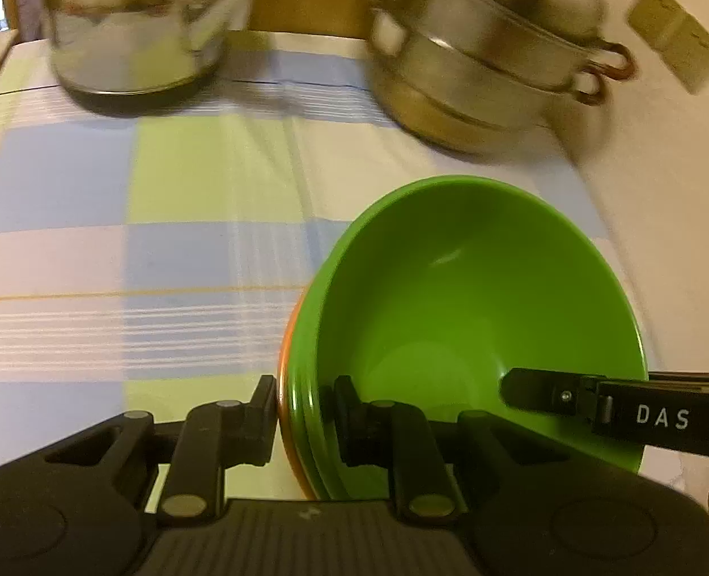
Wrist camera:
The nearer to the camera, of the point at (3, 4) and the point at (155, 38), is the point at (155, 38).
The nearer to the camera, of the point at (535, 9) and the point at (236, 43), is the point at (535, 9).
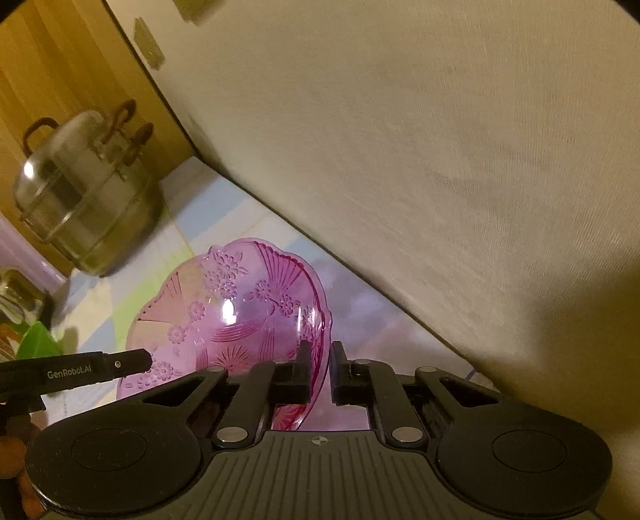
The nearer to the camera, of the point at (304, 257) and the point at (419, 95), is the point at (419, 95).
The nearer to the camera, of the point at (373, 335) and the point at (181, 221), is the point at (373, 335).
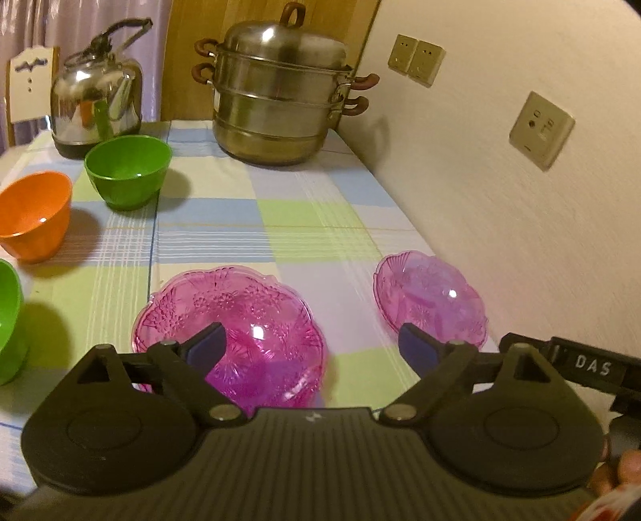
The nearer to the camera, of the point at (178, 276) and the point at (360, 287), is the point at (178, 276).
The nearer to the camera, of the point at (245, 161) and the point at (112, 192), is the point at (112, 192).
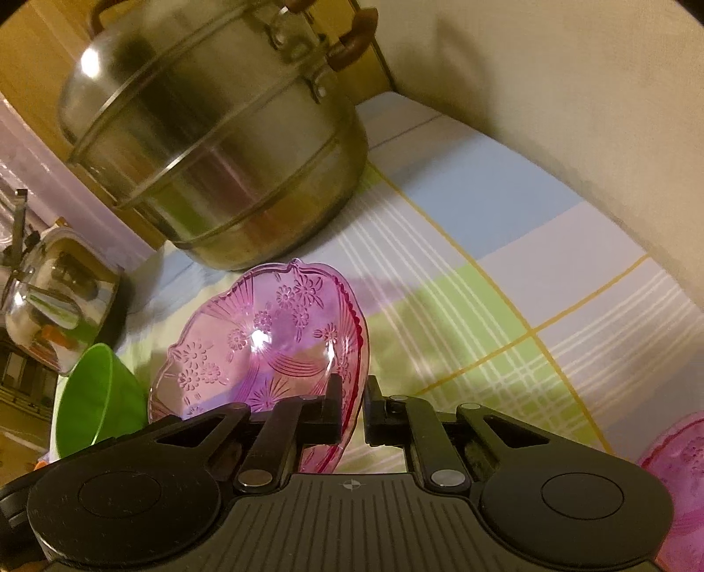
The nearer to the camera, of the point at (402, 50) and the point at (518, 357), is the point at (518, 357).
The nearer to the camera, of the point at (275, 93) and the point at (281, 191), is the point at (275, 93).
